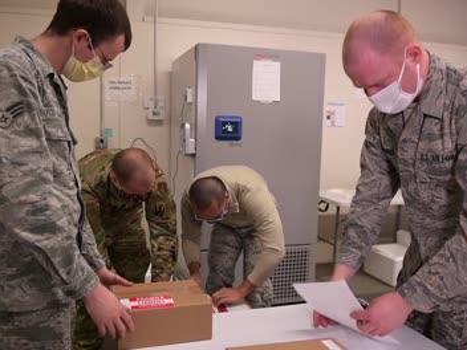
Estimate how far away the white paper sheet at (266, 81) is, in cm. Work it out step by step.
Edges: (266, 59), (266, 102)
True size ≈ 27.3 cm
Size in pixels = 102 - 59 = 43 px
Focal length ≈ 430 px
Depth = focal length * true size / size in pixels = 430 * 27.3 / 43 = 273.0 cm
